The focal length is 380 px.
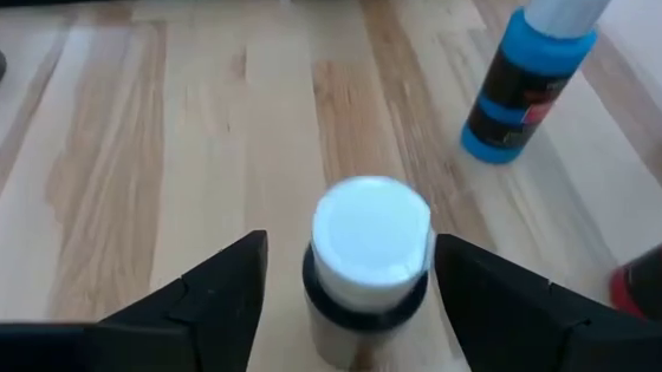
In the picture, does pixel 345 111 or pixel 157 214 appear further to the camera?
pixel 345 111

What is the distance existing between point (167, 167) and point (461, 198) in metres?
0.16

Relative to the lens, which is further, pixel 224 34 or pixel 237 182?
pixel 224 34

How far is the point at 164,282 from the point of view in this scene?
0.590 ft

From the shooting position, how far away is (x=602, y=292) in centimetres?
17.7

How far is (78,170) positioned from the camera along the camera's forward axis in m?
0.21

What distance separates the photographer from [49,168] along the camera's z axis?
0.710 feet

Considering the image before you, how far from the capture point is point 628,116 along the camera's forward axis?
235 mm

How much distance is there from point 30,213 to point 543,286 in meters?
0.24

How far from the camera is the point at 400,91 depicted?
0.25 meters

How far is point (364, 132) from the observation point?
0.754 ft

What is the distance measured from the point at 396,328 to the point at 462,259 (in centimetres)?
2.8

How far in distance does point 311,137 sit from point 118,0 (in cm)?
22.1

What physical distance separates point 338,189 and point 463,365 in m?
0.12

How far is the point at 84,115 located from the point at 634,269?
305 millimetres

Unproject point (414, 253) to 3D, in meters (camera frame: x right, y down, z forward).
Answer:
(0.018, 0.014, 0.083)

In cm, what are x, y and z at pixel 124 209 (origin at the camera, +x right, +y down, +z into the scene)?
(-11.0, 1.3, 20.2)

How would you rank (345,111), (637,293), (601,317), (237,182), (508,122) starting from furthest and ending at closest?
(345,111) > (237,182) > (508,122) > (637,293) > (601,317)

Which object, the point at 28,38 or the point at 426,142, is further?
the point at 28,38

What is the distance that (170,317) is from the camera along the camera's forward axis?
61 mm

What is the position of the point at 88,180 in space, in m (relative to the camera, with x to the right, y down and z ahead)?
(-0.137, -0.003, 0.212)

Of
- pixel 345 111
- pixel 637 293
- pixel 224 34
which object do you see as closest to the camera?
pixel 637 293

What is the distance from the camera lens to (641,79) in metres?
0.25
